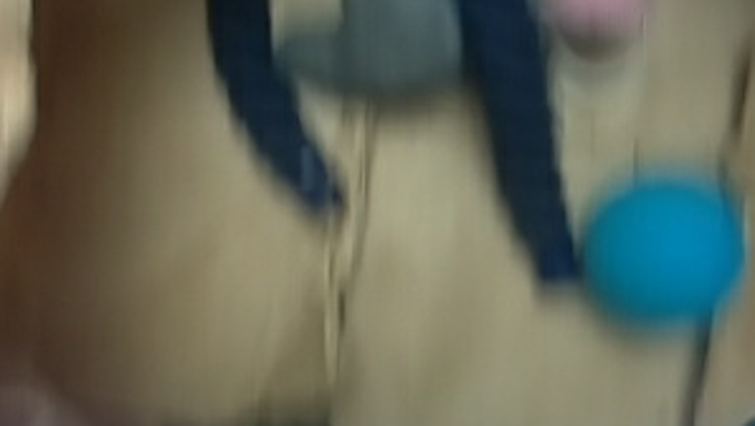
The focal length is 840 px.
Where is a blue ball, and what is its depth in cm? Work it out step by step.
Position in the image: (667, 234)
Opposite edges: (583, 252), (743, 252)
Size in the image = 743 - 583 = 160 px
Real size ≈ 3.8 cm
Distance from the camera = focal length × real size / size in the image = 840 × 3.8 / 160 = 19.9 cm
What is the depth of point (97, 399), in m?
0.23
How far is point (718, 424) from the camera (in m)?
0.23
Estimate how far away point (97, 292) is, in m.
0.24
